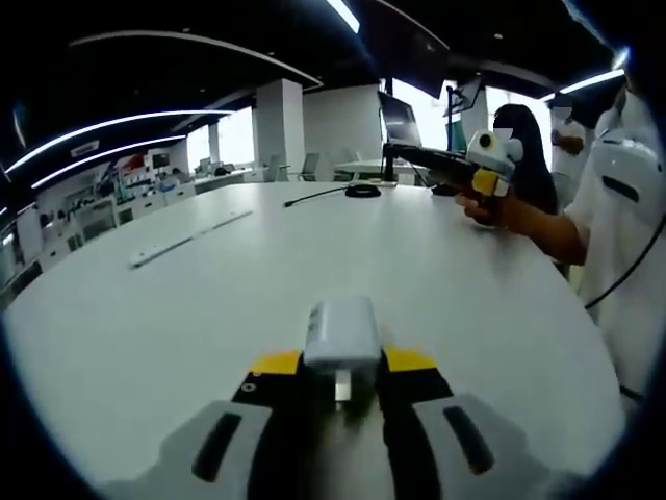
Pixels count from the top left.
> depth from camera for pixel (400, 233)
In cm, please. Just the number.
30.5
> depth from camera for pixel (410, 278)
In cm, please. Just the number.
19.9
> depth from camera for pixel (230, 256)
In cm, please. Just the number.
26.0
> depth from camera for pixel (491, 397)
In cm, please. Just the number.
7.8
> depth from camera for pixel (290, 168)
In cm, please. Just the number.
402.3
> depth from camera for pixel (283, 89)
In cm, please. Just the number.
327.7
